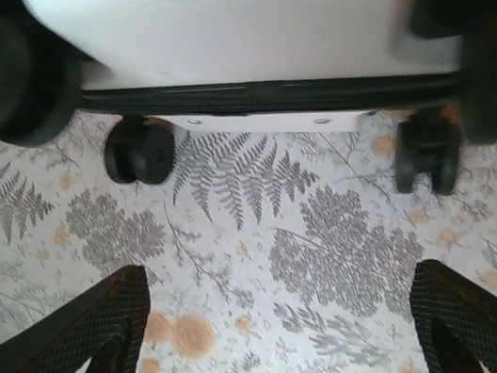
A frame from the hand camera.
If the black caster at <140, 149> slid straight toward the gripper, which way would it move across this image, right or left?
right

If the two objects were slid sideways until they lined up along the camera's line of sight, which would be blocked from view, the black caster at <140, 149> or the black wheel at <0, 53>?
the black caster

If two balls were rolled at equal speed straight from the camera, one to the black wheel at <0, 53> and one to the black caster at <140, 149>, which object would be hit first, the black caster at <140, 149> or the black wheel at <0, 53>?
the black wheel

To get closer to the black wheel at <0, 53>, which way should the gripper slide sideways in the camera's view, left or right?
left

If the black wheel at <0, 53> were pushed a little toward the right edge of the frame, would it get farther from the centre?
no

